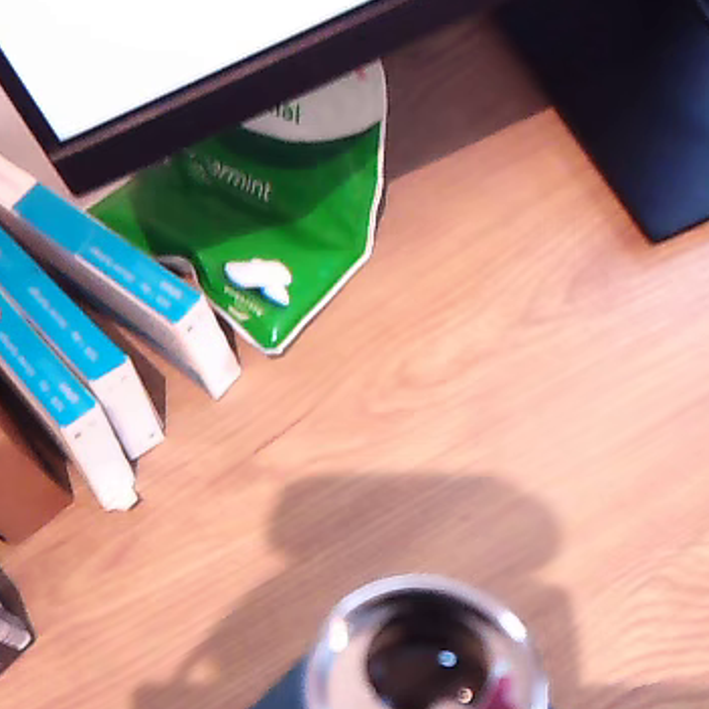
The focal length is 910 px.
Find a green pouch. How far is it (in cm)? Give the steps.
Pixel: (277, 211)
Opposite edges: (194, 272), (382, 66)
Span in pixels = sqrt((382 - 194)^2 + (272 - 66)^2) = 279 px
True span ≈ 10.8 cm
Distance from the camera = focal length * true span / span in pixels = 910 * 10.8 / 279 = 35.2 cm
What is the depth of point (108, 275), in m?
0.326
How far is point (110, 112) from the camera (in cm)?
25.6
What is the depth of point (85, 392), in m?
0.311
